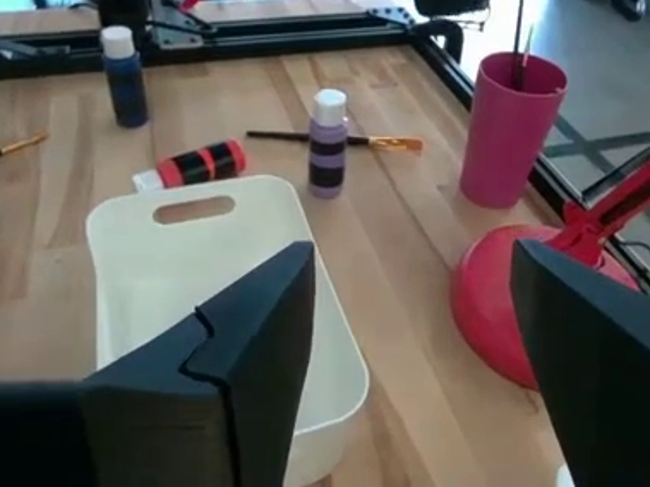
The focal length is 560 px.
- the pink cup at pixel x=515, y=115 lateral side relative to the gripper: Right.
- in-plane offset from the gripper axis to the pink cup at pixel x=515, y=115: 106mm right, 62mm down.
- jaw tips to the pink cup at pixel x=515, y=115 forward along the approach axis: 352mm.
